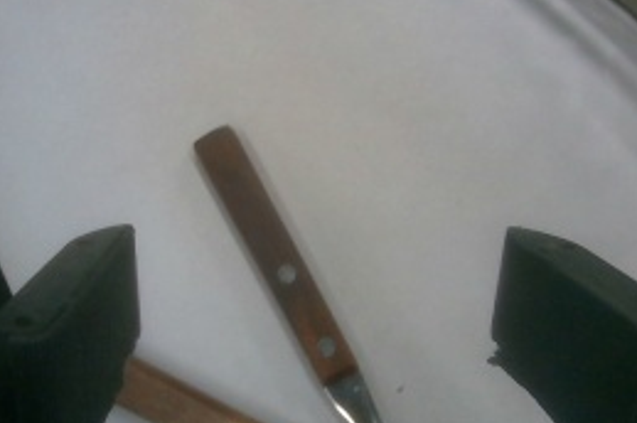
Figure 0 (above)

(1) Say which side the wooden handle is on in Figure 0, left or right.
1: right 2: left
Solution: 2
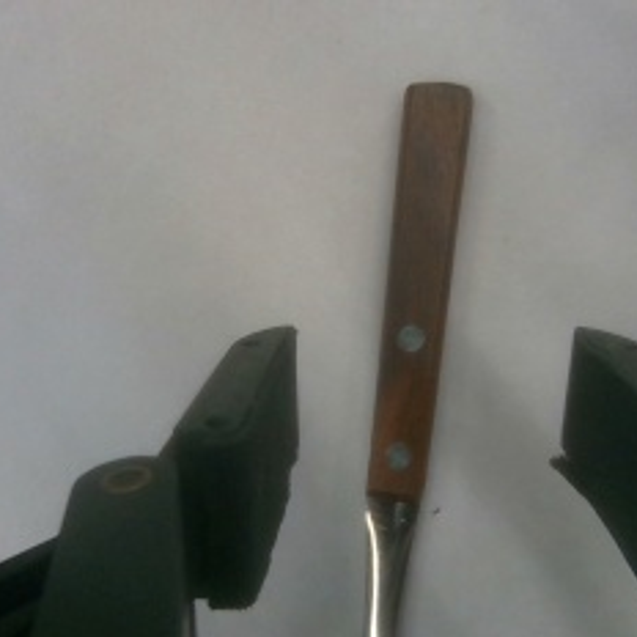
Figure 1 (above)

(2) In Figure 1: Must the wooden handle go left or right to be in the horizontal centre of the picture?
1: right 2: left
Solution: 2
